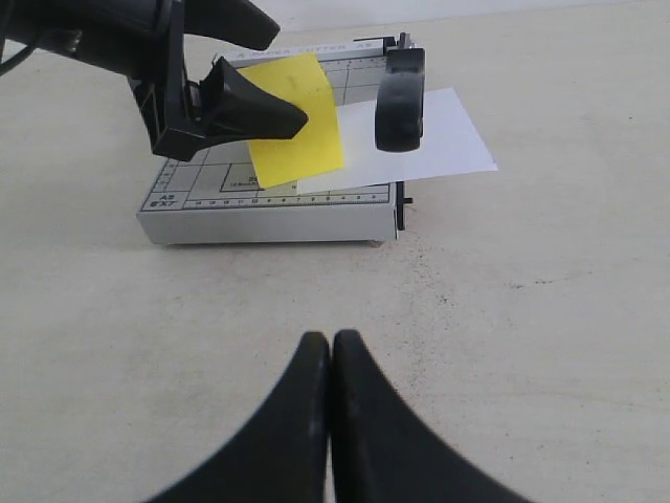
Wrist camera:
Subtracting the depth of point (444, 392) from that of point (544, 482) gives -1.5 inches.
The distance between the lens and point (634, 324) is 11.2 inches.
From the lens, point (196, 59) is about 24.1 inches away.
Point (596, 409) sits 10.0 inches from the camera.
